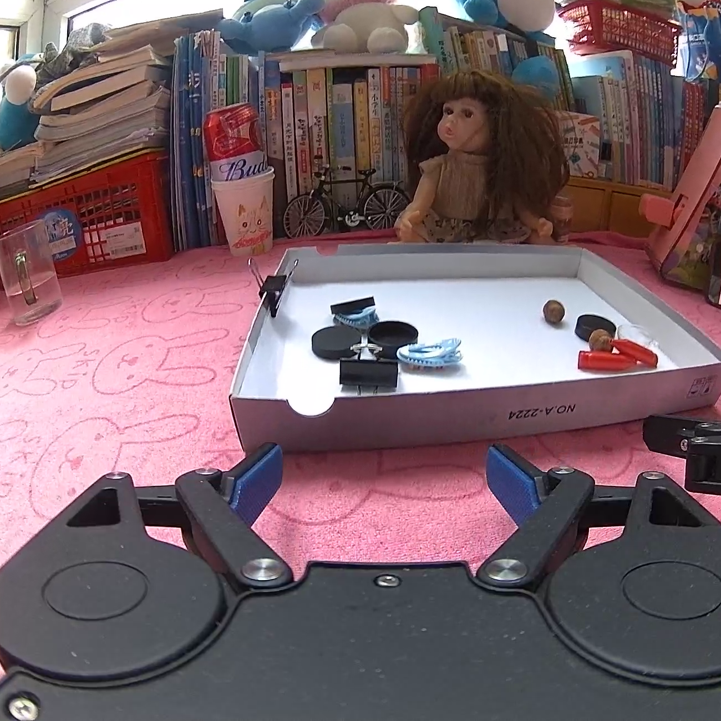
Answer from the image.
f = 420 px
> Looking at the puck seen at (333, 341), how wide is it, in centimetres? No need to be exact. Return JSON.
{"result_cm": 3}
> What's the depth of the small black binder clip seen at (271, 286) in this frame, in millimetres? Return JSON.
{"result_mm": 281}
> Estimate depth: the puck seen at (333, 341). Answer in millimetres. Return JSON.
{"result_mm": 264}
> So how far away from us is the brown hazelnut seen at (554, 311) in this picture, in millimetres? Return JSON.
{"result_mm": 304}
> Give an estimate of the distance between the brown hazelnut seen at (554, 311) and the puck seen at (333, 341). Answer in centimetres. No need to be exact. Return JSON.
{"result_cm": 17}
